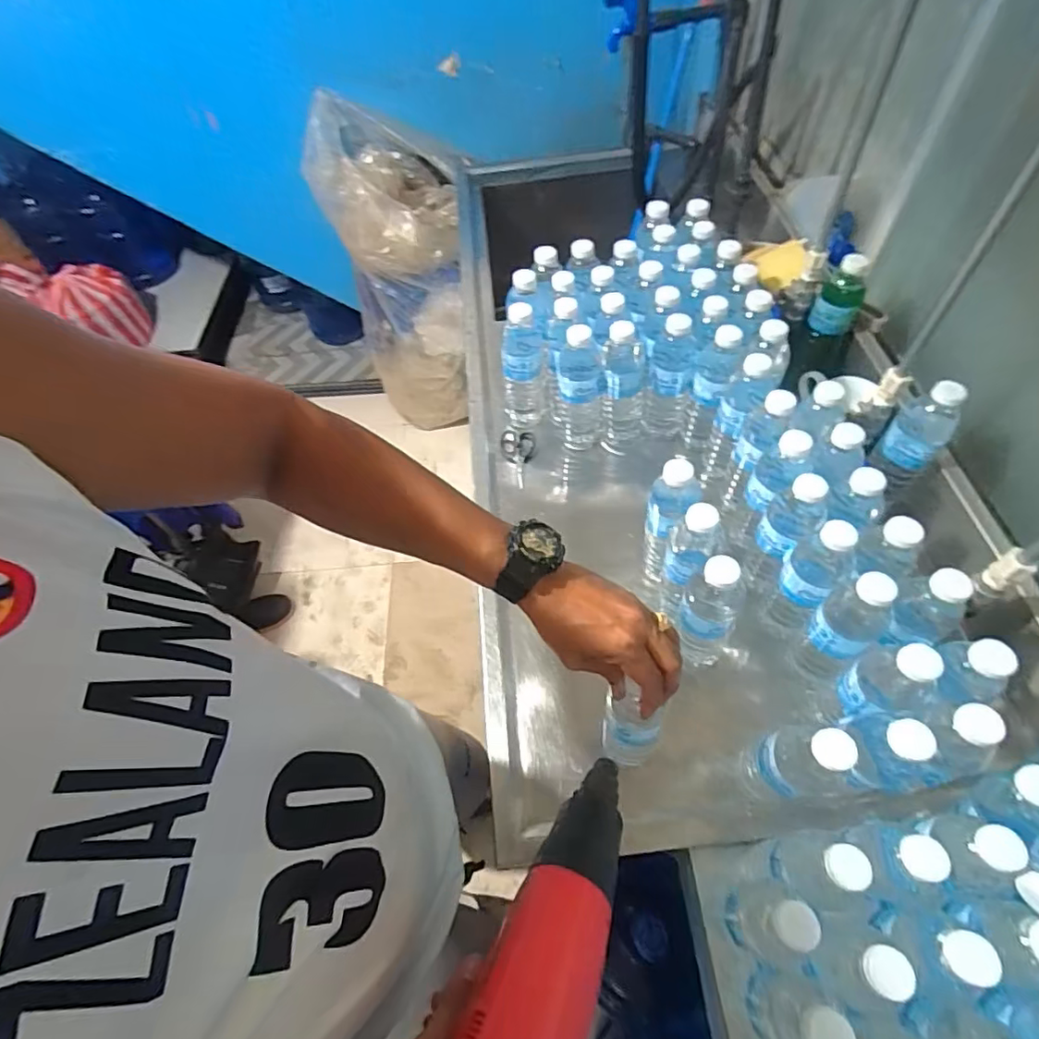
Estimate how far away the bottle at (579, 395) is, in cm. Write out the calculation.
Edge pixels: (579, 323), (579, 451)
Actual size ≈ 19.0 cm
Apparent size = 451 − 323 = 128 px
Focal length ≈ 570 px
Depth = focal length × actual size ÷ apparent size = 570 × 19.0 ÷ 128 = 84.6 cm
